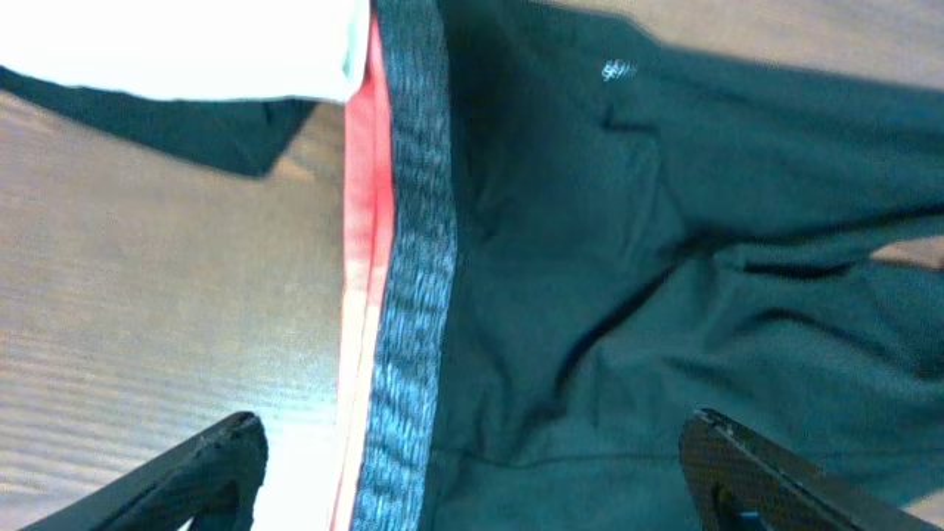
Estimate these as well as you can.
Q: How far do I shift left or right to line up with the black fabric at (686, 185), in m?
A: 0.139 to the right
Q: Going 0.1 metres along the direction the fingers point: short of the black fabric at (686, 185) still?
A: yes
